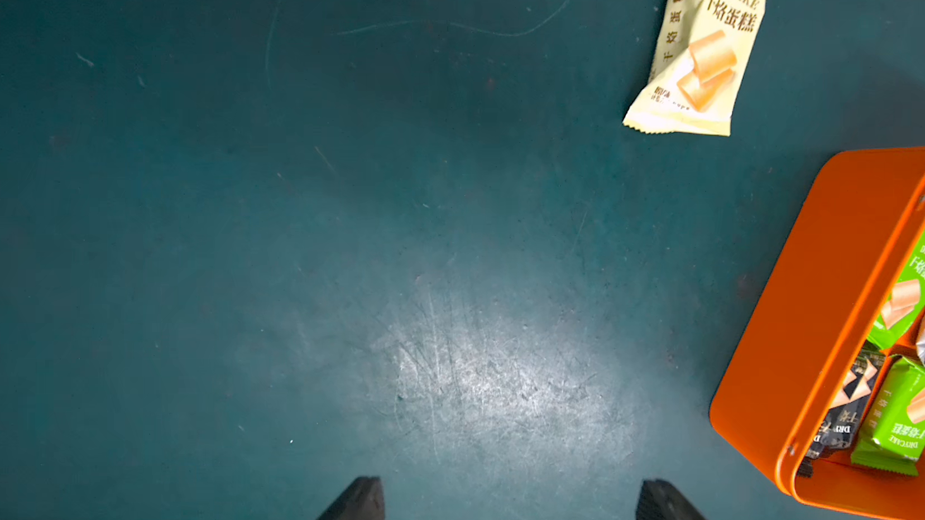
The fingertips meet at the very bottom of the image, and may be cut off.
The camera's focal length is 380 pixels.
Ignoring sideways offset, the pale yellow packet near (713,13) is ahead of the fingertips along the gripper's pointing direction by 0.139 metres.
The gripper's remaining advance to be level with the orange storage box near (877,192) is 0.125 metres.
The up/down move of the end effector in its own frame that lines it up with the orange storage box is 0.045 metres up.
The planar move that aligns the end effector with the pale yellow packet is 0.089 metres to the right and 0.116 metres up.
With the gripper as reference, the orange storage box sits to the right.
